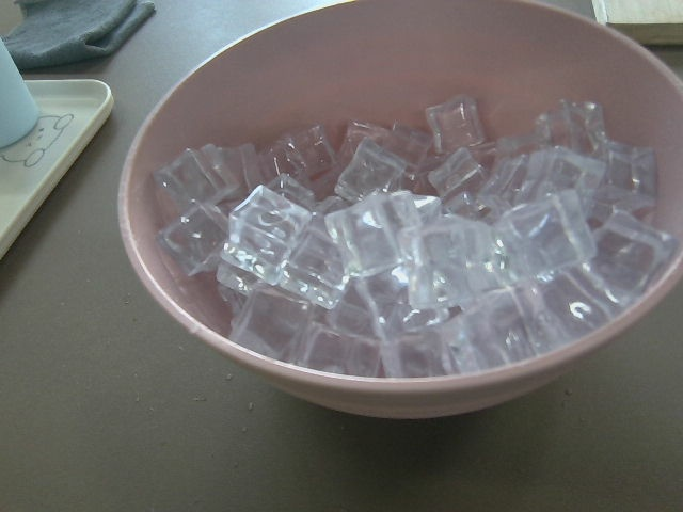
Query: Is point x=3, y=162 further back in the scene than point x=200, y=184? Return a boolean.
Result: True
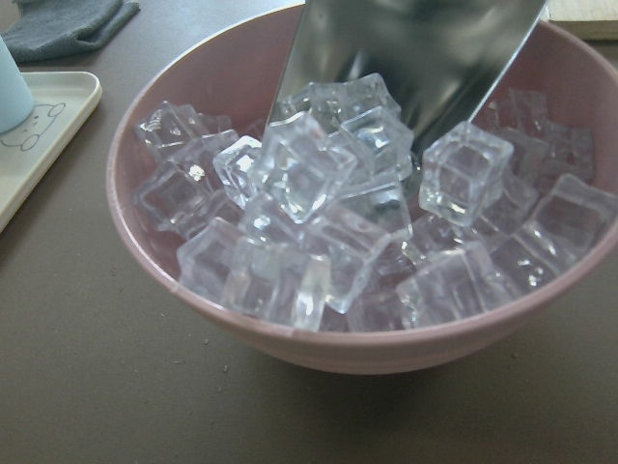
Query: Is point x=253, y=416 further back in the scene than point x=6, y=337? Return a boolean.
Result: False
